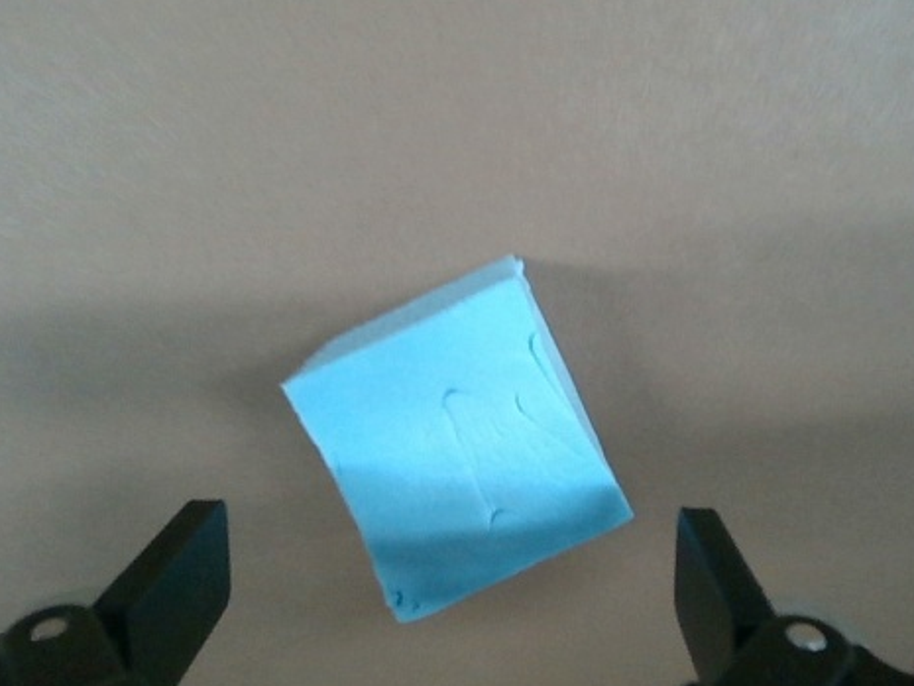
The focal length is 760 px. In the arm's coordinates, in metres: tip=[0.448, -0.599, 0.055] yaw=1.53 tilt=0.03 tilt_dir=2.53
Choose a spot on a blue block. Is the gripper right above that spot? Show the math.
Blue block: pixel (457, 443)
Going straight down, the gripper lands at: (453, 552)
Error right in the image ≈ 0.001 m
Error up in the image ≈ 0.024 m
Image right, in the arm's axes = (cos(yaw), sin(yaw)) = (cos(1.53), sin(1.53)) = (0.041, 0.999)
Image up, in the arm's axes = (-sin(yaw), cos(yaw)) = (-0.999, 0.041)
Move = error right · image right + error up · image up = 0.001 · (0.041, 0.999) + 0.024 · (-0.999, 0.041) = (-0.024, 0.002) m
Goal = tip + move = (0.448, -0.599) + (-0.024, 0.002) = (0.424, -0.597) m
Distance to move = √((-0.024)² + 0.002²) = 0.024 m
Lined up (within 0.02 m)? 0.024 ≥ 0.02, so no
